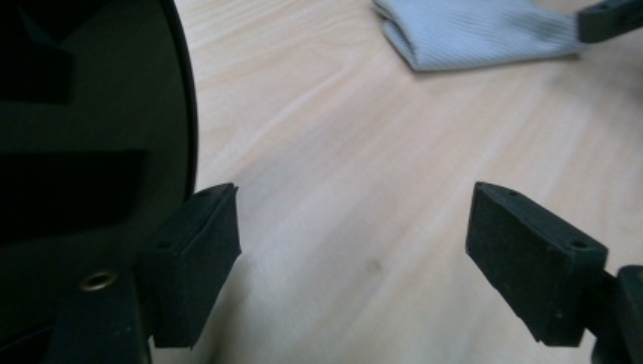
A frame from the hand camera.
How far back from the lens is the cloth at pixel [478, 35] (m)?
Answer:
0.197 m
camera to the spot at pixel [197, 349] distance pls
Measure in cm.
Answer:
10.5 cm
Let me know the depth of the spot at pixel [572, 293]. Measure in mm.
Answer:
65 mm
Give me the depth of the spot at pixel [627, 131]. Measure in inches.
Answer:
7.6 in
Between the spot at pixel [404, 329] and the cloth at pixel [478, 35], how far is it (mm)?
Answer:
175 mm
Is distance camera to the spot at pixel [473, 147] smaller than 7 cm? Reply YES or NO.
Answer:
NO
